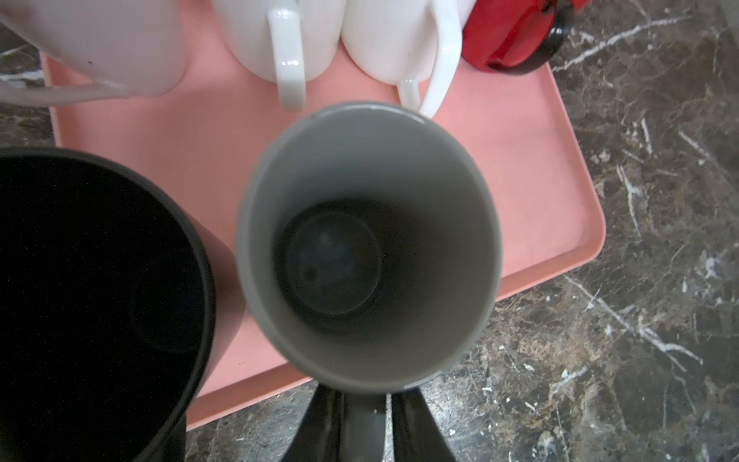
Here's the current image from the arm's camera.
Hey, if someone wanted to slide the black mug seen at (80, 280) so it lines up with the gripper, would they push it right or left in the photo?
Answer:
Right
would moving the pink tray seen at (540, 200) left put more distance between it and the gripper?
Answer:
No
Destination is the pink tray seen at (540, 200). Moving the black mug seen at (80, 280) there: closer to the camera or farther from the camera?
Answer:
Farther
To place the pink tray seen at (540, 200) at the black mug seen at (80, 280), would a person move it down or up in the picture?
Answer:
Down
